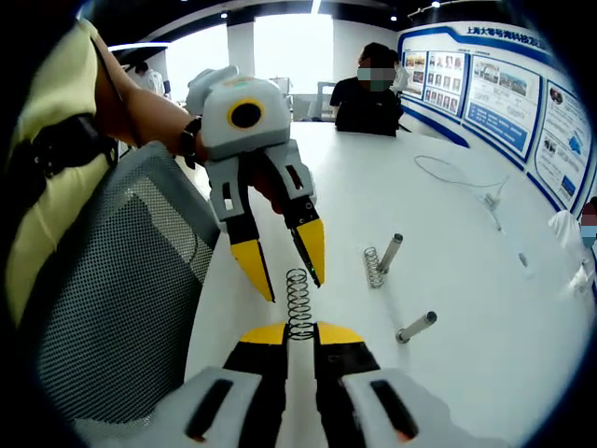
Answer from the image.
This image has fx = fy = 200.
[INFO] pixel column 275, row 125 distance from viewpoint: 6 in
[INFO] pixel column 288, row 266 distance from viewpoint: 9 in
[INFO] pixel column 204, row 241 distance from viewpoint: 10 in
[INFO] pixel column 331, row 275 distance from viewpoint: 9 in
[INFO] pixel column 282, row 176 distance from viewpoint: 6 in
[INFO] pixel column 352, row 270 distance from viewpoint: 9 in
